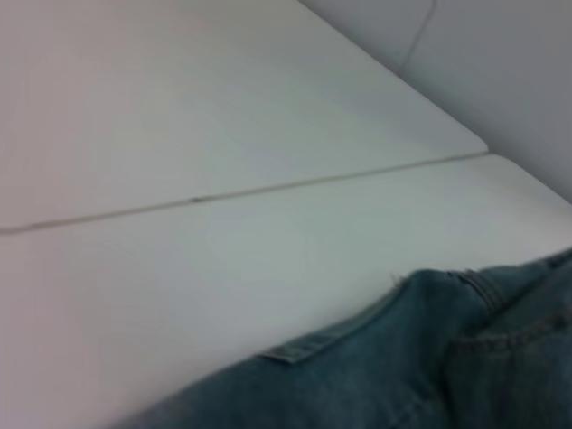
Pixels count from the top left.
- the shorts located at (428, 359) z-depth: 339 mm
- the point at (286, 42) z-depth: 718 mm
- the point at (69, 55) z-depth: 478 mm
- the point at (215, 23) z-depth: 674 mm
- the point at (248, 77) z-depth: 587 mm
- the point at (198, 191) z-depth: 394 mm
